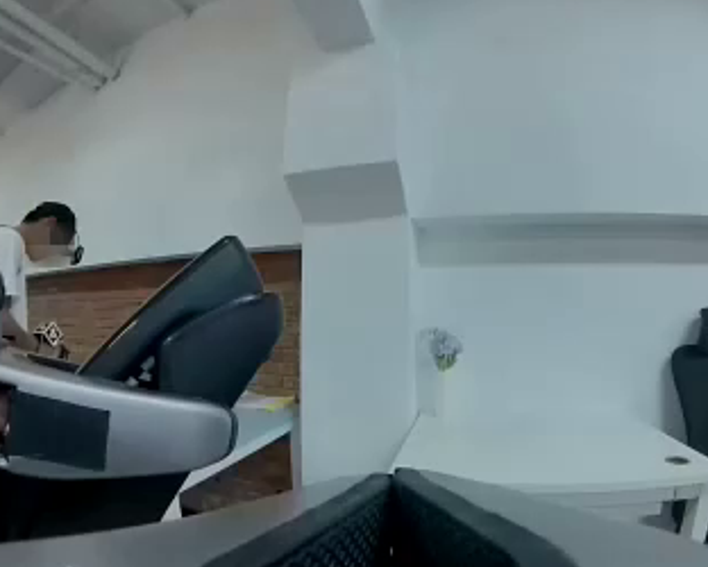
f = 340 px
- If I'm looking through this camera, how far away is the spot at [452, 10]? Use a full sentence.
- Relative to the camera, the spot at [452, 10] sits at a depth of 1.248 m.
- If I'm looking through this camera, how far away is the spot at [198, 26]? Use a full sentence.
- Relative to the camera, the spot at [198, 26] sits at a depth of 1.811 m.
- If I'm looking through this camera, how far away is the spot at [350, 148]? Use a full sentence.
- Relative to the camera, the spot at [350, 148] sits at a depth of 1.099 m.
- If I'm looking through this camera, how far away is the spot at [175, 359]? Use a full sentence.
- Relative to the camera, the spot at [175, 359] sits at a depth of 0.135 m.
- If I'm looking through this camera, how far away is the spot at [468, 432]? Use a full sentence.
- Relative to the camera, the spot at [468, 432] sits at a depth of 0.975 m.
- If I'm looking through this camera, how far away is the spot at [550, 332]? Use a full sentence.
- Relative to the camera, the spot at [550, 332] sits at a depth of 1.130 m.
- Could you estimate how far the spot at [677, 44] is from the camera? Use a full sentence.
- The spot at [677, 44] appears at a camera distance of 0.925 m.
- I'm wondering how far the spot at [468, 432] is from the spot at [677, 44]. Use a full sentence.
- The Euclidean distance from the spot at [677, 44] to the spot at [468, 432] measures 1.833 m.
